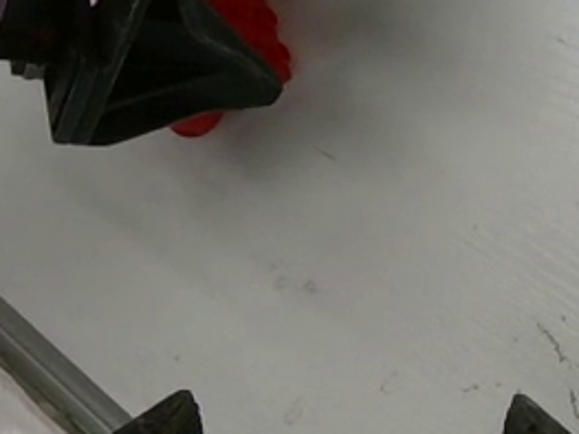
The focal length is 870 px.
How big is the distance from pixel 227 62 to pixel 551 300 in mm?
137

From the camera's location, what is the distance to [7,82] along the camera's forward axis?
18.32 inches

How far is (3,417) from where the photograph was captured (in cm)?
46.2

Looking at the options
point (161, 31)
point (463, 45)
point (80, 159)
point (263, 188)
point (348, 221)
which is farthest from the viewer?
point (80, 159)

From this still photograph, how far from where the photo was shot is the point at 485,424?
299 millimetres

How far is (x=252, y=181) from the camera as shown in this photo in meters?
0.366

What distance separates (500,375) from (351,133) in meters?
0.109

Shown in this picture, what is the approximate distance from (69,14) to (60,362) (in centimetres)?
21.8

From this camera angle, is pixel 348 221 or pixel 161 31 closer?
pixel 161 31

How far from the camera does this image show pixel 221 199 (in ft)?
1.235

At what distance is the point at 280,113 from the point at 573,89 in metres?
0.122

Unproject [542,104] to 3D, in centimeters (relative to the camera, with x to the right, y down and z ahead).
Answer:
(8.6, -3.8, 29.0)

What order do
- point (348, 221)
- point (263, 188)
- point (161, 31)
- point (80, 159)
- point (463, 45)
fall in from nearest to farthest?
point (161, 31), point (463, 45), point (348, 221), point (263, 188), point (80, 159)

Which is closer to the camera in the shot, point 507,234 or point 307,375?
point 507,234

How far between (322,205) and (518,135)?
0.279ft

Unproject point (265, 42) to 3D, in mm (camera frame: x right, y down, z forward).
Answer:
(-8, -67, 349)

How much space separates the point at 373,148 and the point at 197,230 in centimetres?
9.6

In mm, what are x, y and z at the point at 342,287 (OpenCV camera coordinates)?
(21, 28, 338)

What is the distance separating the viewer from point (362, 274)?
332 millimetres

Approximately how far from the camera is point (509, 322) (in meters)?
0.294

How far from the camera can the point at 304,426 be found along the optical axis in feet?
1.139

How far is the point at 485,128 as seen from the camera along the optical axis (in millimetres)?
303

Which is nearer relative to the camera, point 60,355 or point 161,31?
point 161,31
